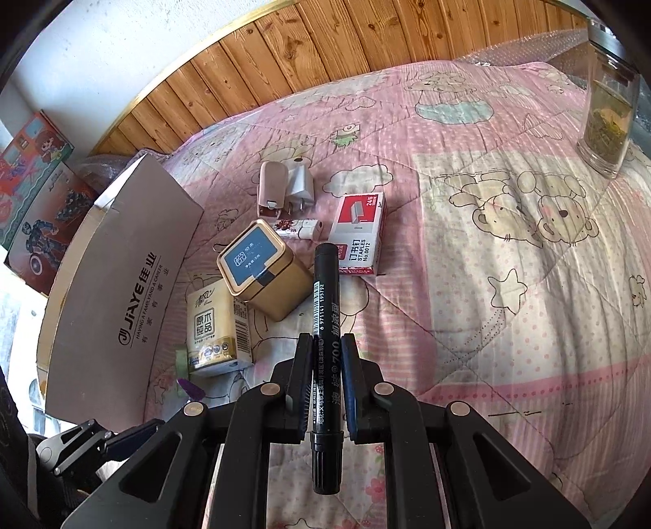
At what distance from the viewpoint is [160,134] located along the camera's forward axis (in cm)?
53.8

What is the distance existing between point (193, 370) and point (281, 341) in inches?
2.98

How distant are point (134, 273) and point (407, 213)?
10.77 inches

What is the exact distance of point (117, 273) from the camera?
0.188 metres

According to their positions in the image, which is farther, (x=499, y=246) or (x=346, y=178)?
(x=346, y=178)

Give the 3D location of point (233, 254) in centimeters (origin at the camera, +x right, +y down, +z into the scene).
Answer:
(-6.5, -1.5, 16.9)

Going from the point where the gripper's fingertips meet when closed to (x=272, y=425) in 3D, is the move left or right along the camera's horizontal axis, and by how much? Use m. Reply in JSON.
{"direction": "left", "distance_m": 0.018}

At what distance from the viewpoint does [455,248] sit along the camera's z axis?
16.2cm

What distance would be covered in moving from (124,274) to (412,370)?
0.892 feet

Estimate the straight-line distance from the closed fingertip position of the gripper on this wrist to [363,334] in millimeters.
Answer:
37

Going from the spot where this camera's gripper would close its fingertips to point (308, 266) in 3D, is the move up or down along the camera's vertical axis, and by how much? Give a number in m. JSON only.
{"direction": "up", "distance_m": 0.044}

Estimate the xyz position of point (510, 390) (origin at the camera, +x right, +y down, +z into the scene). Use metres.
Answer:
(0.108, 0.067, 0.104)

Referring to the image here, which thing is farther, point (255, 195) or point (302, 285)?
point (255, 195)

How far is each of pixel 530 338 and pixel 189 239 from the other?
0.362 m

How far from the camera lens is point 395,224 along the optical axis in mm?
190

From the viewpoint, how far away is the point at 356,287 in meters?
0.176

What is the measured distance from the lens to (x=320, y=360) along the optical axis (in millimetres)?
113

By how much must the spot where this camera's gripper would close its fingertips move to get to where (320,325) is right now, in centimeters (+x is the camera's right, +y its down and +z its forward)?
(-0.4, -1.2, -0.7)

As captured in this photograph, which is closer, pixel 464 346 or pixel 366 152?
pixel 464 346

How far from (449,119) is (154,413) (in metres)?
0.470

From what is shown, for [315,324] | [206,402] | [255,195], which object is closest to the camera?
[315,324]

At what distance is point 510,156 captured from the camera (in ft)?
0.589

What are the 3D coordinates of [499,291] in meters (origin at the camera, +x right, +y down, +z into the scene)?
(0.113, 0.010, 0.134)

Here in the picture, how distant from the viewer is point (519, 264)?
133 millimetres

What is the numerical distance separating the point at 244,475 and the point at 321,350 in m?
0.075

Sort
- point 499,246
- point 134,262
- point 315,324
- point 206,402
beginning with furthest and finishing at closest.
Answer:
point 134,262, point 206,402, point 499,246, point 315,324

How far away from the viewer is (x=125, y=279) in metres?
0.197
